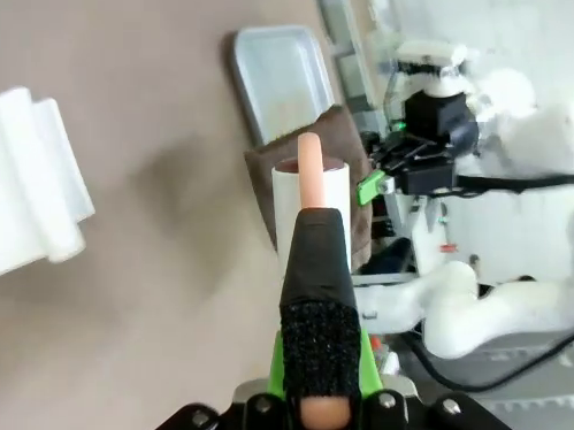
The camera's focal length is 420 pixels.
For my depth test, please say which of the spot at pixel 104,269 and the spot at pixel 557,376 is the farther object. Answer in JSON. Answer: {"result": "spot at pixel 557,376"}
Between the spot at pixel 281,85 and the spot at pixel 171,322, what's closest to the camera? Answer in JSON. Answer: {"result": "spot at pixel 171,322"}
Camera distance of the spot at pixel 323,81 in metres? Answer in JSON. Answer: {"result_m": 0.80}
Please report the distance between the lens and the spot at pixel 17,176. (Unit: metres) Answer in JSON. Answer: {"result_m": 0.21}
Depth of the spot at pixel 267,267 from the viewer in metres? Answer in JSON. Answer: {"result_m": 0.60}
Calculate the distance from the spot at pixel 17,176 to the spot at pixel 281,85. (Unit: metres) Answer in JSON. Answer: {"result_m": 0.53}
